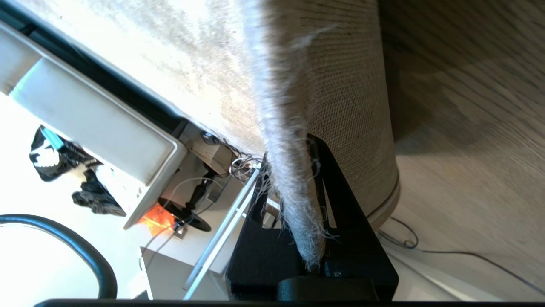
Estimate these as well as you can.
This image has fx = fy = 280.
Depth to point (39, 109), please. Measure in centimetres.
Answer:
approx. 127.5 centimetres
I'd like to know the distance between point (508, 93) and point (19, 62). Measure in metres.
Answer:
approx. 1.751 metres
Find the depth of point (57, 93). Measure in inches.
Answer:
approx. 51.2 inches
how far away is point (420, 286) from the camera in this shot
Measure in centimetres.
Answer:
approx. 216.3 centimetres
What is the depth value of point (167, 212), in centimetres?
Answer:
approx. 193.6 centimetres
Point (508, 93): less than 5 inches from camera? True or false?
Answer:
false
